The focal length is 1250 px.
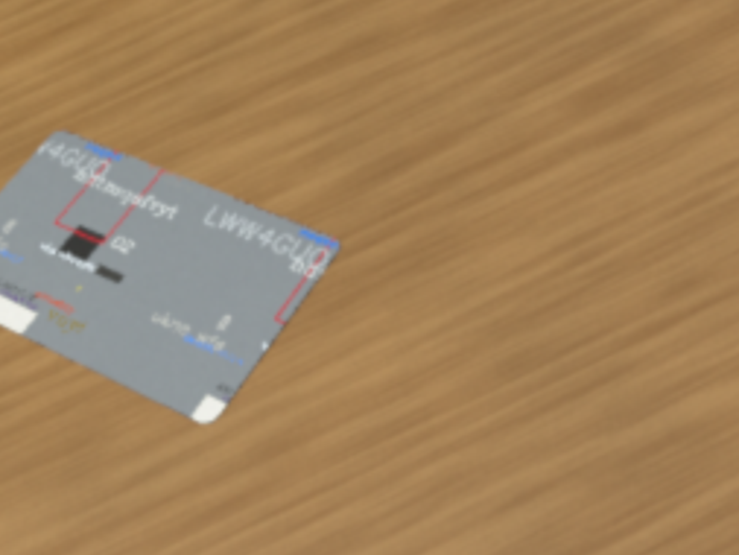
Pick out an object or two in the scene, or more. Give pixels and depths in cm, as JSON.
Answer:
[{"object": "card", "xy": [135, 273], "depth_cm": 28.6}]

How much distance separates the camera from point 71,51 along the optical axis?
0.335 m

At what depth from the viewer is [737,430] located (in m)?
0.243

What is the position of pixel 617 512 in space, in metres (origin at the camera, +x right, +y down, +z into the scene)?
(0.047, 0.045, 0.236)

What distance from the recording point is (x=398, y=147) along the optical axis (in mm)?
299

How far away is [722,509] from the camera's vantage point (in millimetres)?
234

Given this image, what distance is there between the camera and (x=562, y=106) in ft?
0.984

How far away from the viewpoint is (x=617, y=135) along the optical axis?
29.2 centimetres

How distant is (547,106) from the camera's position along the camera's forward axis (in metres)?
0.301

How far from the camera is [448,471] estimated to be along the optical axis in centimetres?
24.6

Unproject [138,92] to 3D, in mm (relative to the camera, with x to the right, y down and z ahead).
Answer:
(-59, -47, 323)
